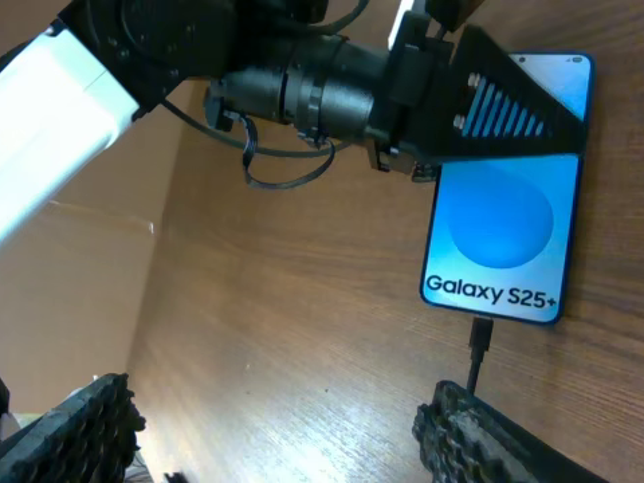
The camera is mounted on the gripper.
distance from camera to the spot at pixel x=180, y=140: 88.9 centimeters.
depth at the spot at pixel x=145, y=105: 21.1 centimeters.
range to the spot at pixel x=357, y=354: 36.9 centimeters.
the spot at pixel x=604, y=228 range from camera: 24.7 centimeters.
farther from lens, the spot at pixel x=640, y=89 or the spot at pixel x=235, y=321: The spot at pixel x=235, y=321.
the spot at pixel x=534, y=329 distance from lens: 26.3 centimeters.
